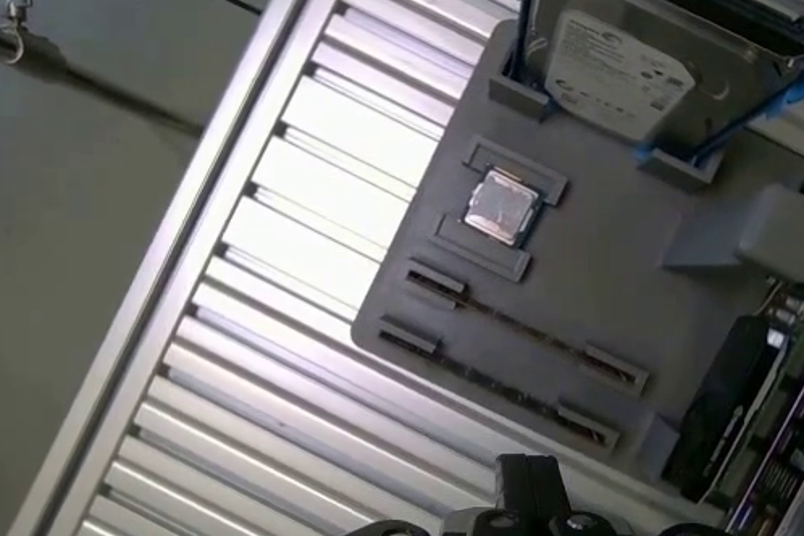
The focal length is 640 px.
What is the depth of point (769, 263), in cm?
22.6
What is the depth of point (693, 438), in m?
0.313
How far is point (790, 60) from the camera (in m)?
0.213
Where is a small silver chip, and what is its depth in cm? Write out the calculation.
Pixel: (504, 205)
Edge pixels: (472, 192), (530, 221)
Size in the image = sqrt((530 - 472)^2 + (221 - 192)^2) = 65 px
Actual size ≈ 3.5 cm
Depth = focal length * actual size / size in the image = 640 * 3.5 / 65 = 34.5 cm
